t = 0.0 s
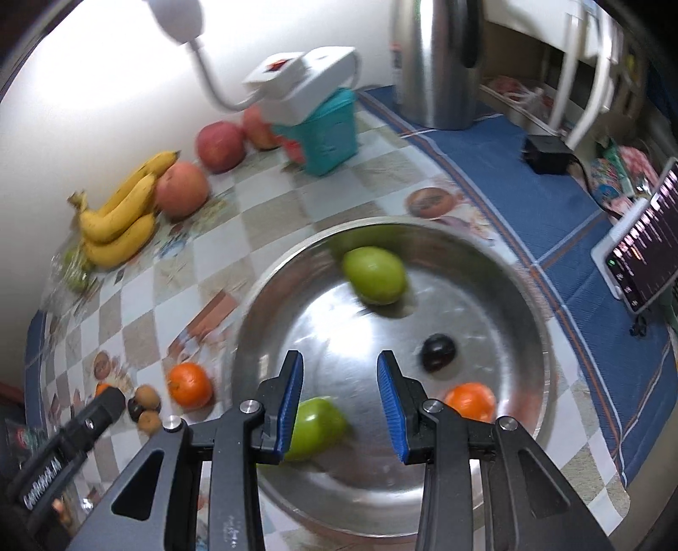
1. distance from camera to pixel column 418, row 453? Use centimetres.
Roughly 6.2 cm.
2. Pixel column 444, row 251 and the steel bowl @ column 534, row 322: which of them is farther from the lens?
Pixel column 444, row 251 sits farther back.
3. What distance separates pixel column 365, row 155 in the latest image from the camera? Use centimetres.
It's roughly 27.8 cm from the lens.
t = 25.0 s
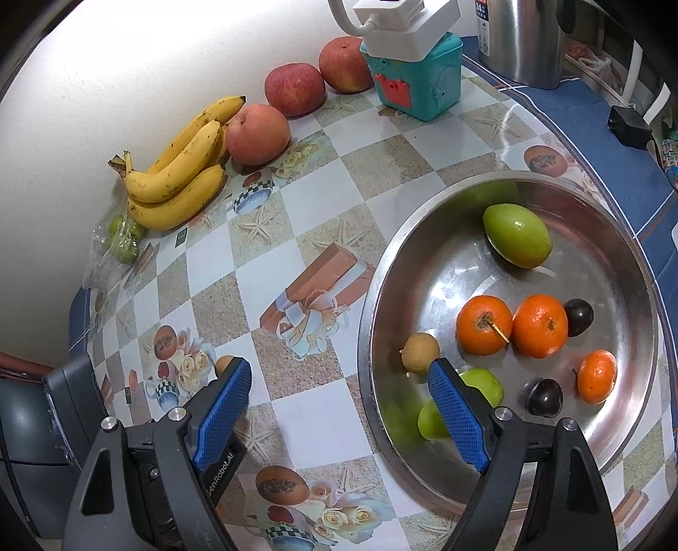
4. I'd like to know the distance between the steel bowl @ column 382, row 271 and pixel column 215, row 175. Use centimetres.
About 23.0 cm.
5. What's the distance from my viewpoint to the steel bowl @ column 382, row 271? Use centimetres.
Approximately 15.5 cm.
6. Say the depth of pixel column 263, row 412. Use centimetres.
19.2 cm or so.
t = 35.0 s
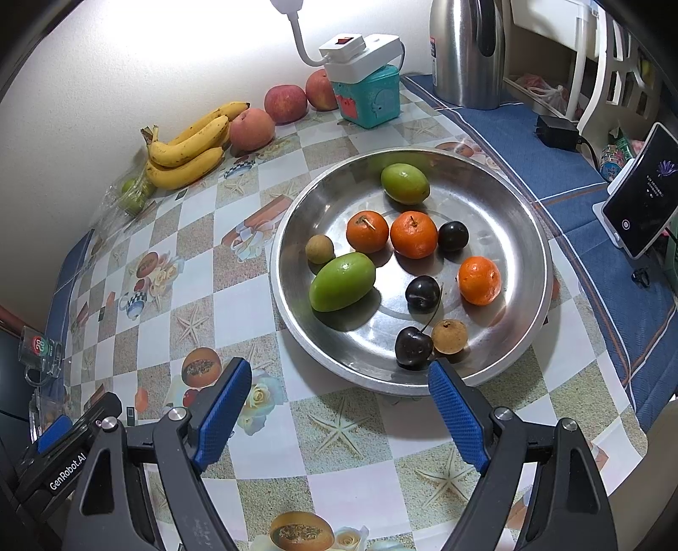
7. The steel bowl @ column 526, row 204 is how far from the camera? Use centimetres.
It's about 17.8 cm away.
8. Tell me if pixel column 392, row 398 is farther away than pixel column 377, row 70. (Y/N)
N
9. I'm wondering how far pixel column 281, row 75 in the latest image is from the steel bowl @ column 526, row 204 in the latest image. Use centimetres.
They're about 45.4 cm apart.
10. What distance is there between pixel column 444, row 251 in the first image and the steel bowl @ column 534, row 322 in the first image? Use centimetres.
They're about 8.9 cm apart.
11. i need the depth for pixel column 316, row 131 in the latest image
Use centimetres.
Looks like 33.6 cm.
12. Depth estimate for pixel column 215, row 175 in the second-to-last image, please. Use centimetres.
I'd estimate 25.5 cm.
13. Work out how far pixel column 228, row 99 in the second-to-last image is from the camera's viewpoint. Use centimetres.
Looks like 23.1 cm.
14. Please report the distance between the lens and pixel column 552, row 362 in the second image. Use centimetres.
The camera is 13.1 cm from pixel column 552, row 362 in the second image.
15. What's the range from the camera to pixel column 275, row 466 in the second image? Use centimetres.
I'd say 17.7 cm.
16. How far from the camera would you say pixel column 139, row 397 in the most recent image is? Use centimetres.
Roughly 21.8 cm from the viewpoint.
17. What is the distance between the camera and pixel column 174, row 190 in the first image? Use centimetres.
Around 24.8 cm.
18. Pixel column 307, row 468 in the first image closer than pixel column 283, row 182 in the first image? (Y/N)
Y
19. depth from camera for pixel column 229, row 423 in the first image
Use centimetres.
Somewhere near 6.8 cm.
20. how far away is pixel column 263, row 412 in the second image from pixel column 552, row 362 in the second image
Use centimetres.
Approximately 22.6 cm.
